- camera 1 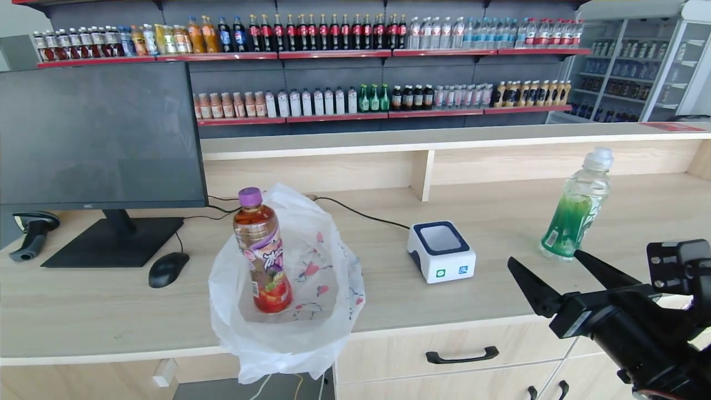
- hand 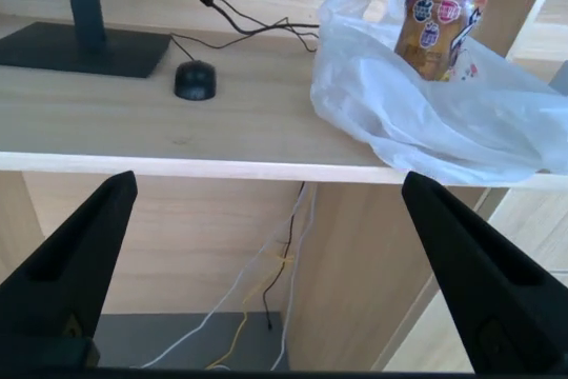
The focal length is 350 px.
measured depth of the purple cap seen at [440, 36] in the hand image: 31 cm.
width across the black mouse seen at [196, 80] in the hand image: 5 cm.
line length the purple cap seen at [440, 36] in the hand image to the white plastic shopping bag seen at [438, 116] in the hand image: 9 cm.
